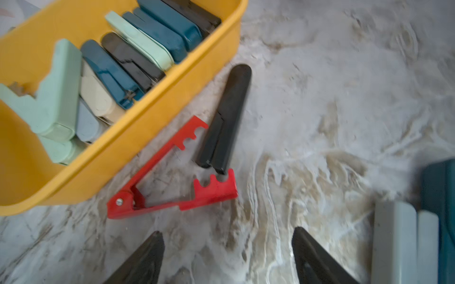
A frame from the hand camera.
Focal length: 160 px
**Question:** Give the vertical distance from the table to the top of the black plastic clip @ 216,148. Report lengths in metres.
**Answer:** 0.028

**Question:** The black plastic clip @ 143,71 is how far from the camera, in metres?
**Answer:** 0.225

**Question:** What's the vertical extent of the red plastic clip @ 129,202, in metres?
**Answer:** 0.028

